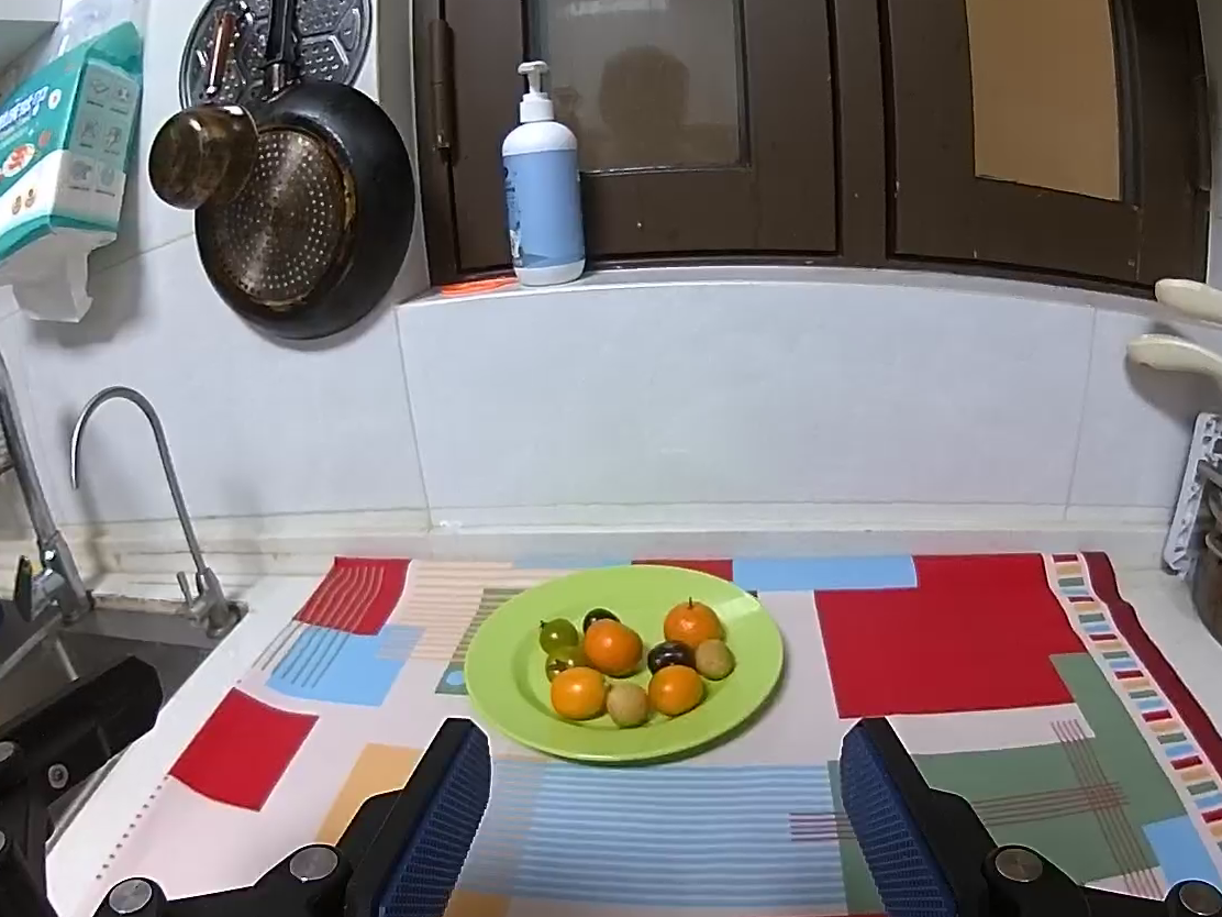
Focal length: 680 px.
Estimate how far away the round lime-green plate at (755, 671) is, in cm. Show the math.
True size ≈ 21.9 cm
Edge pixels: (464, 680), (785, 650)
Size in pixels = √((785 - 464)² + (680 - 650)²) = 322 px
Distance = focal length · true size / size in pixels = 680 · 21.9 / 322 = 46.2 cm
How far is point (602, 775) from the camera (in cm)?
38.3
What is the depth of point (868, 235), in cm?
52.0
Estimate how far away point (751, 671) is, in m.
0.442
